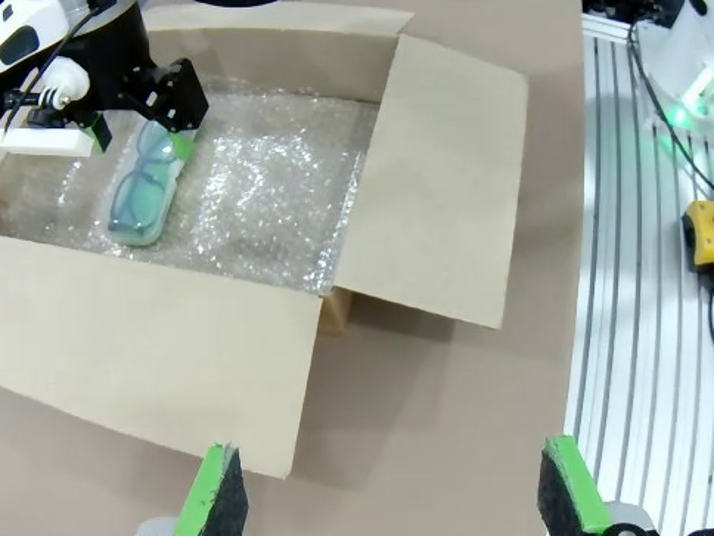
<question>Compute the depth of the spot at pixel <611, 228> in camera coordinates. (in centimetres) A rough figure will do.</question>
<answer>Somewhere near 64 cm.</answer>
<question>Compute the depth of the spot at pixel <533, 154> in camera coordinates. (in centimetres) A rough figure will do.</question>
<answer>Somewhere near 51 cm.</answer>
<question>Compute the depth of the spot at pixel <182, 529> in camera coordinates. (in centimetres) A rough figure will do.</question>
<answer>Somewhere near 10 cm.</answer>
